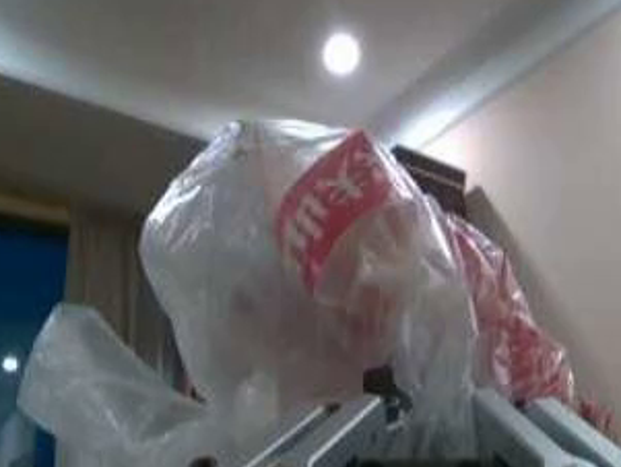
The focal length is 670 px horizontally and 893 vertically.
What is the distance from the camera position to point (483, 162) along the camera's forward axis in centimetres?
282.4

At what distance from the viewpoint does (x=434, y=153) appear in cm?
308.7

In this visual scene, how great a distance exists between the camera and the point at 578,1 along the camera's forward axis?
2.502 metres

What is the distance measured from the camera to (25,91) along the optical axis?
2.675 meters

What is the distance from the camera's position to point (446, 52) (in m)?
2.957

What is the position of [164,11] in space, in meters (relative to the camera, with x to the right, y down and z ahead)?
(-0.575, -0.662, 2.658)

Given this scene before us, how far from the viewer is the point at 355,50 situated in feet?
9.589

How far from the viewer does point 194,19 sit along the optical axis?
2694mm

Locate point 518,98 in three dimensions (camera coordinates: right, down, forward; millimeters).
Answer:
(874, -425, 2712)

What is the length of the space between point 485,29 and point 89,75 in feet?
5.431

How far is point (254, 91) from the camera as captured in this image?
3.105 meters

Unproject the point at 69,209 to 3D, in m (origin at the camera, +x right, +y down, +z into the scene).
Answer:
(-1.236, -0.100, 3.566)

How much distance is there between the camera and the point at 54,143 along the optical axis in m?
2.996
